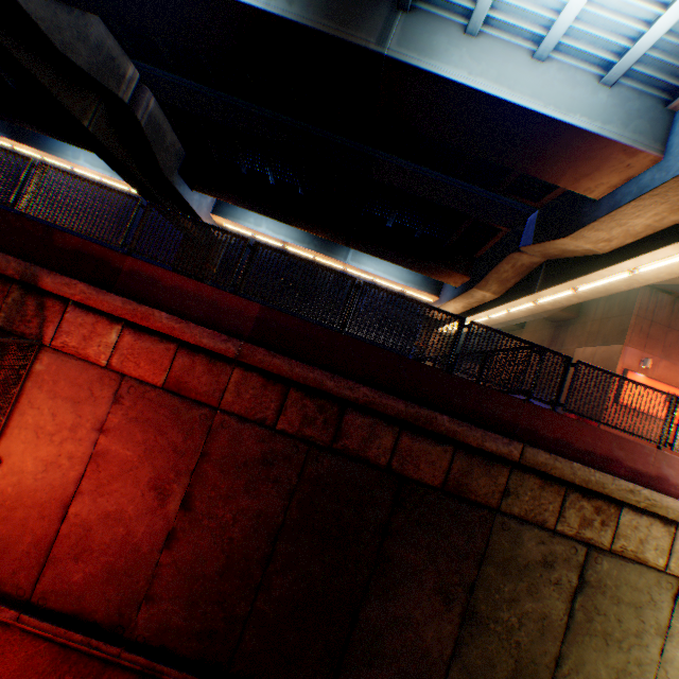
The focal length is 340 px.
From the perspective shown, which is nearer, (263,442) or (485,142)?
(263,442)

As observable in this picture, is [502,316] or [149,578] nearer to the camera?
[149,578]

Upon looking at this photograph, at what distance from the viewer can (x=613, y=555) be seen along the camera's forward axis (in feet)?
22.7

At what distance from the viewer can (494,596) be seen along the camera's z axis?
680cm

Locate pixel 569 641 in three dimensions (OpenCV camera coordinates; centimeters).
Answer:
(458, 602, 677)

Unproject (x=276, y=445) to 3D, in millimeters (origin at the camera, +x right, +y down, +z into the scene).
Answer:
(-1280, 2140, 6883)

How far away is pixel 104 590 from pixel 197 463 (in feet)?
9.55

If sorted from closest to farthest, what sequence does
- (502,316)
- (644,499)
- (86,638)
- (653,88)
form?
(86,638)
(644,499)
(653,88)
(502,316)

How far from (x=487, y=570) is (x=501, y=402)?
3.35 m

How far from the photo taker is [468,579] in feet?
22.3

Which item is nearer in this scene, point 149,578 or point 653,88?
point 149,578

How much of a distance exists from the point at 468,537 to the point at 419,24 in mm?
11773

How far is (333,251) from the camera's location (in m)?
24.8

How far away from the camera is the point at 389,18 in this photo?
27.1ft

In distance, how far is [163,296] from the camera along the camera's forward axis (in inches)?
284

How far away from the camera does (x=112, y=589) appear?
6.55 metres

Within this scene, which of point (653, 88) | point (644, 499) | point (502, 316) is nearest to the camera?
point (644, 499)

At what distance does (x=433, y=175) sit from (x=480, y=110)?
7.69 metres

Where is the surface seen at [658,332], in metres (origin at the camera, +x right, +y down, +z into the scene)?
(14.85, -0.32, 15.81)

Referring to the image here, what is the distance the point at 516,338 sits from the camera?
746 centimetres

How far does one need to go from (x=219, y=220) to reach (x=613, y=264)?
23.9 m

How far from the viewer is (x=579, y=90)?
828 cm

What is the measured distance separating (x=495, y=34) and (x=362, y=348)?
8.41 metres
